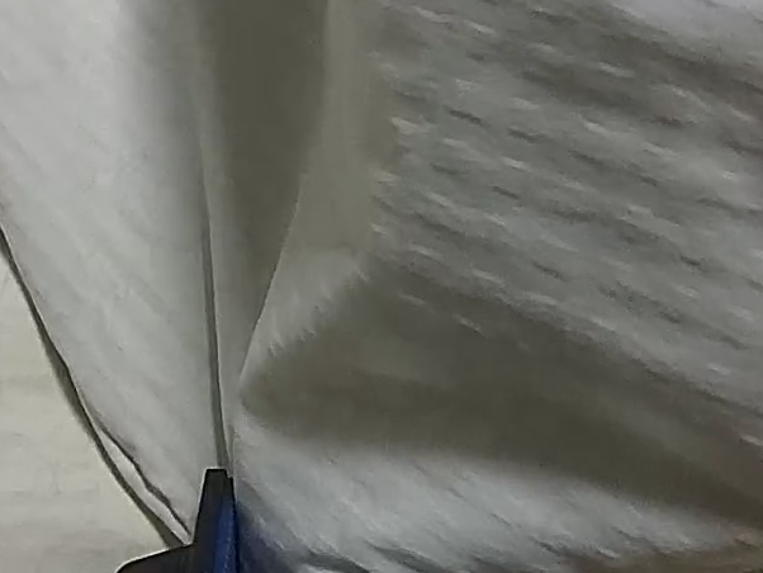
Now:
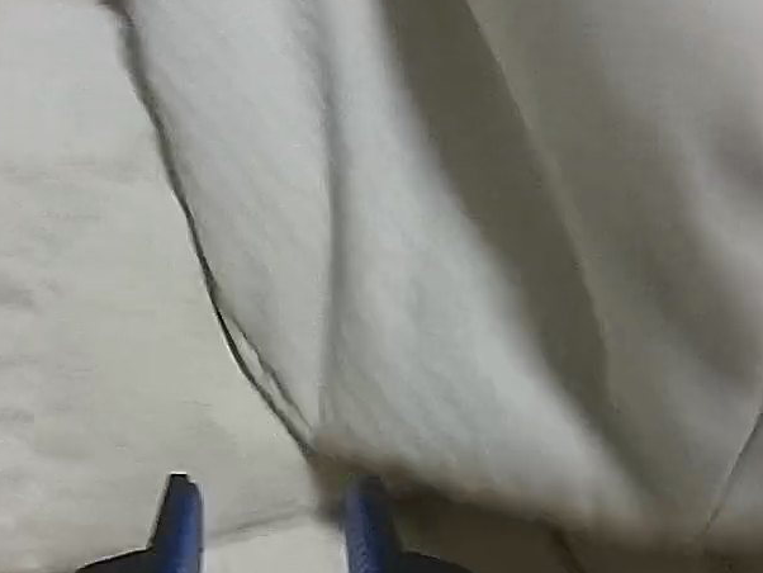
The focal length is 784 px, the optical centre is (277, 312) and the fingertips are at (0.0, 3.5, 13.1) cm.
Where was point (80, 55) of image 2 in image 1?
out of view
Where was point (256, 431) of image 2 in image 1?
[22, 524]
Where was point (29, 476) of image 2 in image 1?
out of view
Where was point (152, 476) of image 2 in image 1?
out of view
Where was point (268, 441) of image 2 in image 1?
[36, 535]
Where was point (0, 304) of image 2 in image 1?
out of view
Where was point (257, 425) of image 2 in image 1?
[26, 515]
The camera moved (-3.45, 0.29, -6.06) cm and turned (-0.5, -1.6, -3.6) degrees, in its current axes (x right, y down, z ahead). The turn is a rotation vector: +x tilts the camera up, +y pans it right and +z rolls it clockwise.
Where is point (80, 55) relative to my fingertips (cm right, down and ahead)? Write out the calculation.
In image 1: out of view, so can't triangulate
Depth by eye ~ 26.5 cm
Right of the camera ~ -7.1 cm
Down from the camera ~ -9.2 cm
Offset = (right, down, depth) - fingertips = (-7.1, -9.2, 26.5) - (0.0, 3.5, 13.1) = (-7.1, -12.7, 13.4) cm
Between the fingers? no
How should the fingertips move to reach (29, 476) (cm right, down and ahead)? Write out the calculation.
In image 1: out of view, so can't triangulate
Depth by eye ~ 17.7 cm
Right of the camera ~ -5.9 cm
Down from the camera ~ 3.9 cm
Offset = (right, down, depth) - fingertips = (-5.9, 3.9, 17.7) - (0.0, 3.5, 13.1) = (-5.9, 0.4, 4.6) cm
Between the fingers? no
